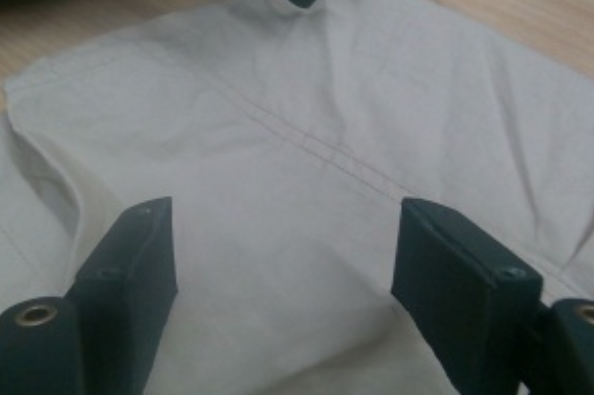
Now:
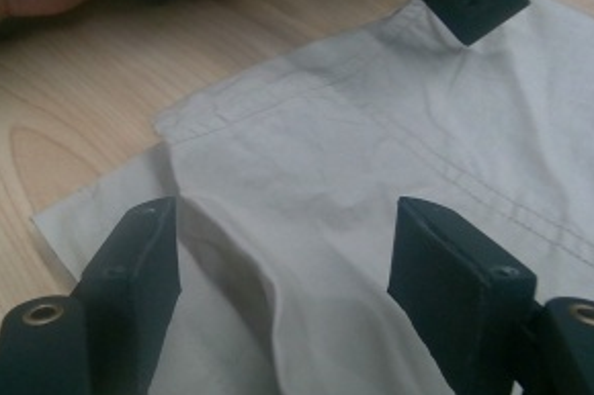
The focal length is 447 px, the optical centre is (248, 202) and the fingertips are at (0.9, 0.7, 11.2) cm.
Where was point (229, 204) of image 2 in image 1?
[59, 142]
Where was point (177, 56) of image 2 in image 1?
[53, 39]
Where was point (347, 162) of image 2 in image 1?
[167, 108]
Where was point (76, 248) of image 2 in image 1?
out of view
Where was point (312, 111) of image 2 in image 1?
[140, 68]
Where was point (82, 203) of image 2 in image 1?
out of view
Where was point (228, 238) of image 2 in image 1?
[59, 171]
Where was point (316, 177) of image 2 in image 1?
[137, 118]
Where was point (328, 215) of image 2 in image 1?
[147, 148]
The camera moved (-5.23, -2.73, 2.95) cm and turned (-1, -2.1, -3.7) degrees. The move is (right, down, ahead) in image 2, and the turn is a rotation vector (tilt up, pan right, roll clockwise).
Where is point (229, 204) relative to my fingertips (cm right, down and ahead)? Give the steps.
In image 1: (59, 142)
Lens distortion: small
Without the rotation = (59, 142) rotated by (1, 2.1, 3.7) degrees = (82, 124)
Disparity in x = 82 - 229 = -147 px
Pixels from centre = 82 - 248 = -166 px
Depth = (focal length · move right - pixels from centre · move ahead) / disparity = (447 · (-5.23) - (-166) · 2.95) / (-147) = (-2337.81 - (-489.7)) / (-147) = -1848.11 / (-147) = 12.6 cm
Right of the camera = (x - centre x) · depth / focal length = (229 - 248) · 12.6 / 447 = -0.5 cm
Down from the camera = (y - centre y) · depth / focal length = (204 - 202) · 12.6 / 447 = 0.1 cm
From the fingertips = (right, down, depth) - fingertips = (-0.5, 0.1, 12.6) - (0.9, 0.7, 11.2) = (-1.4, -0.6, 1.4) cm
Is that point where the fingertips would close? maybe
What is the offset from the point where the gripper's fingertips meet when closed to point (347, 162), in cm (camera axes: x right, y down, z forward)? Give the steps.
In image 1: (167, 108)
Lens distortion: small
Without the rotation = (167, 108) rotated by (1, 2.1, 3.7) degrees = (190, 96)
Disparity in x = 190 - 347 = -157 px
Pixels from centre = 190 - 248 = -58 px
Depth = (focal length · move right - pixels from centre · move ahead) / disparity = (447 · (-5.23) - (-58) · 2.95) / (-157) = (-2337.81 - (-171.1)) / (-157) = -2166.71 / (-157) = 13.8 cm
Right of the camera = (x - centre x) · depth / focal length = (347 - 248) · 13.8 / 447 = 3.1 cm
Down from the camera = (y - centre y) · depth / focal length = (162 - 202) · 13.8 / 447 = -1.2 cm
From the fingertips = (right, down, depth) - fingertips = (3.1, -1.2, 13.8) - (0.9, 0.7, 11.2) = (2.2, -1.9, 2.6) cm
Is that point where the fingertips would close? no
